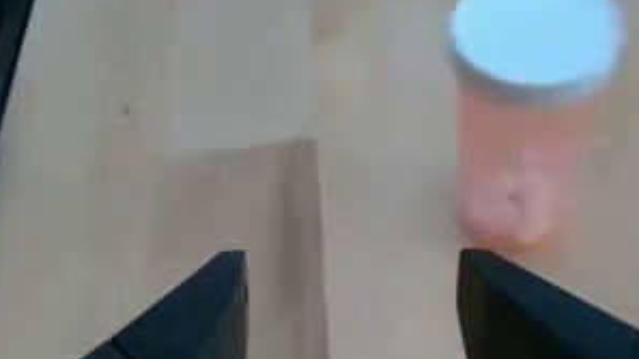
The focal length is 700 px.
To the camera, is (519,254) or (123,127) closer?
(519,254)

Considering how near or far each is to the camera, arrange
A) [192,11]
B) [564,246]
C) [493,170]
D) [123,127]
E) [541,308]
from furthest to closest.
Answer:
[192,11], [123,127], [564,246], [493,170], [541,308]

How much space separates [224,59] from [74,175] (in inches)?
2.17

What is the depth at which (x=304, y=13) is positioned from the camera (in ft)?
0.70

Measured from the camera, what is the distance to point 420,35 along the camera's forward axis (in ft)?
0.66

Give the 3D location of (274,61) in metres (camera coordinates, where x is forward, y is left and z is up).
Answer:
(0.203, 0.013, 0.035)

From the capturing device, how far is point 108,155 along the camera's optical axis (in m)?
0.19

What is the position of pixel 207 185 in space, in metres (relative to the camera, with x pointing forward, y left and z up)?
(0.183, 0.029, -0.002)

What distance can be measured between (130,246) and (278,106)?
0.06 m

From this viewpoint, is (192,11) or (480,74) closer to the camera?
(480,74)

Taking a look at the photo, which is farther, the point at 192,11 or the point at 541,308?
the point at 192,11

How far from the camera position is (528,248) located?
0.525ft

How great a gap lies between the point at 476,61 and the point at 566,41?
0.047ft

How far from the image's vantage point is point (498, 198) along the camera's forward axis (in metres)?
0.14

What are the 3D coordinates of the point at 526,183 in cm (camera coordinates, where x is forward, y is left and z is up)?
(13.6, -4.0, -0.1)

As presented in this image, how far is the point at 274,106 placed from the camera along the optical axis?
0.19m

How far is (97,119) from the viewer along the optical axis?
0.20m

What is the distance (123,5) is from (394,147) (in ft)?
0.36

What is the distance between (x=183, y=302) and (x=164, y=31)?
0.15 meters

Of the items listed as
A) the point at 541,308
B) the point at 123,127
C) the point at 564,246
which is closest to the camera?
the point at 541,308

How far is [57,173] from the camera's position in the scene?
19.2cm

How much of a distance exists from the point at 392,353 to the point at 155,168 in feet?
0.27

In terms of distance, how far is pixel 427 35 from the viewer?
20.0cm
